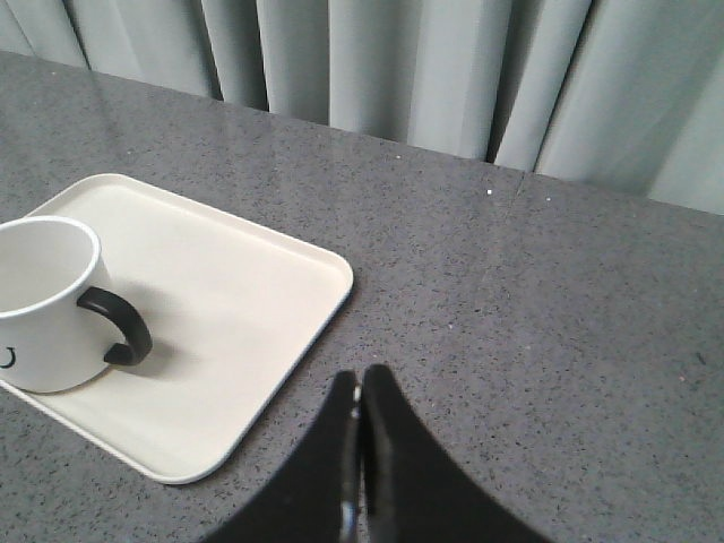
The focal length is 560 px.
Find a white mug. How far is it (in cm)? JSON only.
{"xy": [57, 344], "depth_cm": 35.2}
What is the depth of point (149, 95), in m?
0.705
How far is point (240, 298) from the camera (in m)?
0.453
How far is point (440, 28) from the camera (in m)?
0.543
